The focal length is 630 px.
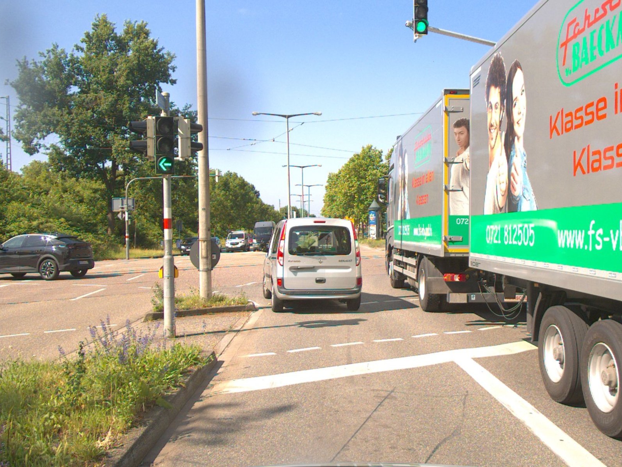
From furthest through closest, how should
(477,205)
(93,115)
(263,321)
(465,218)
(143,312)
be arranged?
(93,115) → (143,312) → (263,321) → (465,218) → (477,205)

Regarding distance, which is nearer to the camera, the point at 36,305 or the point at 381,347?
the point at 381,347

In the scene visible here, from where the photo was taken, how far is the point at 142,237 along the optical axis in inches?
2677

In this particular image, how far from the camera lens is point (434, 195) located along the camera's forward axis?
10194mm

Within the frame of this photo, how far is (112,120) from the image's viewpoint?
56683mm

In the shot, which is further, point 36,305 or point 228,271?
point 228,271

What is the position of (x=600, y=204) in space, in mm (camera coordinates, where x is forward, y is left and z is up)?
(4753, -2233, 210)

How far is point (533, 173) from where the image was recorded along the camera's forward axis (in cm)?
612

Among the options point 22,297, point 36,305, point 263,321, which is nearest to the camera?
point 263,321

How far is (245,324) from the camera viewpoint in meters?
10.7

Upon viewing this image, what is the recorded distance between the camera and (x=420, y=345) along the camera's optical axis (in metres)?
8.56

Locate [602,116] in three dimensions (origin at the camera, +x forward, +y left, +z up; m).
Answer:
(4.72, -2.23, 0.85)

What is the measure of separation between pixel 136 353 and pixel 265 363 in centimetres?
208

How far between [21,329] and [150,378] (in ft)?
22.0

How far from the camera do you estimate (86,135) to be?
182ft

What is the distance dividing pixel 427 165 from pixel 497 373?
414 centimetres

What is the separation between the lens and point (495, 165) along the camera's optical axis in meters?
7.52

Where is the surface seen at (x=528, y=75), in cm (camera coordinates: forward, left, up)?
(636, -224, 155)

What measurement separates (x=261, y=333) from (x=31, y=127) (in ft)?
182

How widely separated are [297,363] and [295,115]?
139 feet

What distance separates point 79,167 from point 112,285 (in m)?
42.6

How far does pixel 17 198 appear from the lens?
45580mm

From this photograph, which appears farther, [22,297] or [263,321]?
[22,297]
